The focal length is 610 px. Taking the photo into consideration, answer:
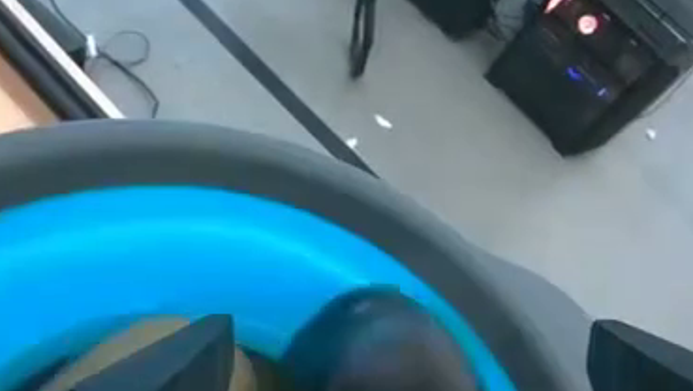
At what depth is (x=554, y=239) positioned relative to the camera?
1960mm

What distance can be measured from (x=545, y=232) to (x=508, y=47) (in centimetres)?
72.3

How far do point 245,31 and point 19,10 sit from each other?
4.986 ft

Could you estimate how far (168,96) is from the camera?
165.2cm

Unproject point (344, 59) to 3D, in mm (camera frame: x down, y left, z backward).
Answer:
(-448, 4, -2060)

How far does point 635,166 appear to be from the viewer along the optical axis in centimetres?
243.6

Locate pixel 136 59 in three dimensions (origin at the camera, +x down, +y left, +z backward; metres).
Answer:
(-0.364, 0.566, -1.686)

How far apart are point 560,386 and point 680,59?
2160 millimetres

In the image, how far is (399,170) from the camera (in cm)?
185.0

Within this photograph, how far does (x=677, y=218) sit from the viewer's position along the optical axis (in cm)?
234.0

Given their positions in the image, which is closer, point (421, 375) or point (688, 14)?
point (421, 375)

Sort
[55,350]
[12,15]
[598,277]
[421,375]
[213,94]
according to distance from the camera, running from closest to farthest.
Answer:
1. [421,375]
2. [55,350]
3. [12,15]
4. [213,94]
5. [598,277]

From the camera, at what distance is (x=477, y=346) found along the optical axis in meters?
0.179

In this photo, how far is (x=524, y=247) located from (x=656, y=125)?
127.5cm

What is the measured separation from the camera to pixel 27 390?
166 millimetres

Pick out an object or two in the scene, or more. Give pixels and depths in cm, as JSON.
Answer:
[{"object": "dark purple ball", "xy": [380, 386], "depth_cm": 14.9}]

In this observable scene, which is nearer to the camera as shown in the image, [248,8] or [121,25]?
[121,25]

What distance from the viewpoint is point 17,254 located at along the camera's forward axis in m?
0.150
